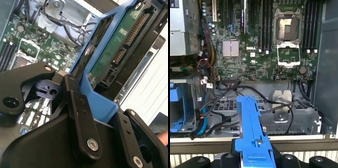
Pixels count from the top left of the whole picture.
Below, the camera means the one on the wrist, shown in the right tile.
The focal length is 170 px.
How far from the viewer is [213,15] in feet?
1.462

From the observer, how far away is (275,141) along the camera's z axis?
0.390 m

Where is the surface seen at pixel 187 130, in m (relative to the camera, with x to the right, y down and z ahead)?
(-0.156, 0.109, 0.380)

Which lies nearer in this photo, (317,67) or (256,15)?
(256,15)

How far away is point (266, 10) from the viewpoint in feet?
1.539

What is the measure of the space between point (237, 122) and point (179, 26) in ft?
0.862

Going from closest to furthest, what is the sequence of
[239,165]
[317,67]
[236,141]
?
[239,165]
[236,141]
[317,67]

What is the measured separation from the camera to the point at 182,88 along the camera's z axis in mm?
378

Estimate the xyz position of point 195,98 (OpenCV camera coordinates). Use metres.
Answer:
(-0.138, 0.034, 0.386)

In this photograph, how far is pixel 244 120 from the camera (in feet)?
0.544

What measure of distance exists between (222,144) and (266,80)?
0.234 metres

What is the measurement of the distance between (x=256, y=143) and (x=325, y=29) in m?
0.446

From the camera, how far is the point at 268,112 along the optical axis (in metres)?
0.448

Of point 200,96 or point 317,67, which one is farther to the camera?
point 317,67

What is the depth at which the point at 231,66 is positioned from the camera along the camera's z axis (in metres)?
0.496

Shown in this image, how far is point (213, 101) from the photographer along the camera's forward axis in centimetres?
50.4

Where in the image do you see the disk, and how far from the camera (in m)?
(253, 138), 0.130 m

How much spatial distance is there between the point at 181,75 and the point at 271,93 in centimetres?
23.1
